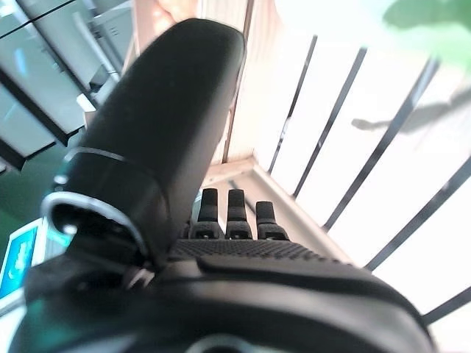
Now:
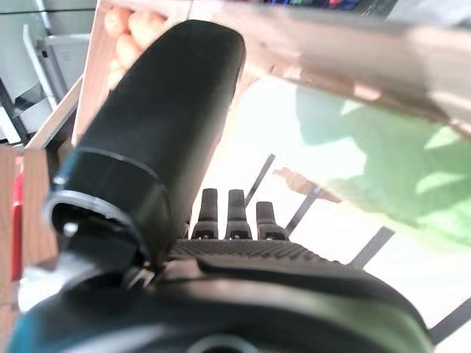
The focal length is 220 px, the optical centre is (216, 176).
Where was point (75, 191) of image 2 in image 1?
on the gripper
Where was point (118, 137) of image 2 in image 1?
on the gripper
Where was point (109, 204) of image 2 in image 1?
on the gripper
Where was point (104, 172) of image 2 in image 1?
on the gripper
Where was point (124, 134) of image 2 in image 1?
on the gripper
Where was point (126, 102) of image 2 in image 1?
on the gripper
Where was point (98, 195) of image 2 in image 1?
on the gripper
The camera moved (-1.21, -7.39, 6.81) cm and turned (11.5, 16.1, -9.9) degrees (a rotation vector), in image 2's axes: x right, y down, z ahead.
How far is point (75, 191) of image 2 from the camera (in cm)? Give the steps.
Same point in image 1: it moves with the camera, so can't triangulate
Depth by eye ~ 4.5 cm
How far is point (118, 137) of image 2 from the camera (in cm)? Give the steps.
Same point in image 1: it moves with the camera, so can't triangulate
Depth by eye ~ 5.3 cm
